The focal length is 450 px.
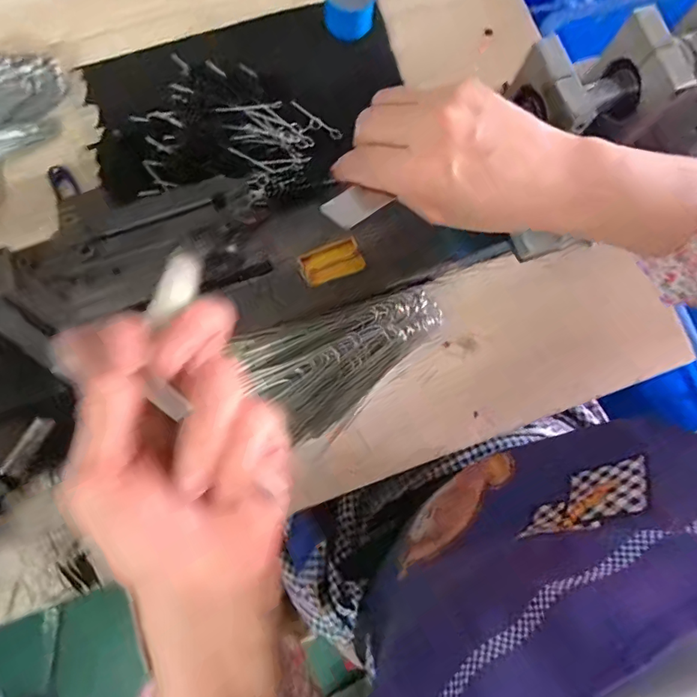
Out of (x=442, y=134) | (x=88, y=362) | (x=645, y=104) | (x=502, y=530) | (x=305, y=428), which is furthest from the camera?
(x=305, y=428)

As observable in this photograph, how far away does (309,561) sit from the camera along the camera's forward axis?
45.3 cm

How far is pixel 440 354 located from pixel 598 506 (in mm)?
204

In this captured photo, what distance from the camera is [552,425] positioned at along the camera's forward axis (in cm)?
44.7

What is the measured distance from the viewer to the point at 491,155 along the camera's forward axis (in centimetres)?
22.5

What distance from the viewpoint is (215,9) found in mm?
477

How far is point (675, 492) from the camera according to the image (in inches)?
8.54

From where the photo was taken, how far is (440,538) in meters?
0.296

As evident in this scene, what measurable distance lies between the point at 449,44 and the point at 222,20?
24.8 cm

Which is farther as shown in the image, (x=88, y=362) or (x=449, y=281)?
(x=449, y=281)

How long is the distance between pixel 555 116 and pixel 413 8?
1.045ft

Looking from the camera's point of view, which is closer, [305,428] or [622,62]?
[622,62]

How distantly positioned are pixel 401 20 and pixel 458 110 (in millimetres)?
365

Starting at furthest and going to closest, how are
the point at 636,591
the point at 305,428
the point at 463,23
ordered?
the point at 463,23, the point at 305,428, the point at 636,591

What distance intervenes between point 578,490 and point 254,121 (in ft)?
1.307

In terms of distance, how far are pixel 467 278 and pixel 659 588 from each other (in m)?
0.308

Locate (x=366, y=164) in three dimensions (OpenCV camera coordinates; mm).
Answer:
(10, -104, 253)

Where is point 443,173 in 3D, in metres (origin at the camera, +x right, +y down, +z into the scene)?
(0.048, -0.089, 0.226)

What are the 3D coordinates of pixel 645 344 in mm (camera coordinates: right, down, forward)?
(405, -5, 614)

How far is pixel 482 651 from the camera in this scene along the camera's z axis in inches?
7.47

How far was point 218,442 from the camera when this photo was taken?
0.576 ft

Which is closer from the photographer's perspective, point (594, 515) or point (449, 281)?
point (594, 515)

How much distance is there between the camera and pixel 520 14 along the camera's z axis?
488 millimetres
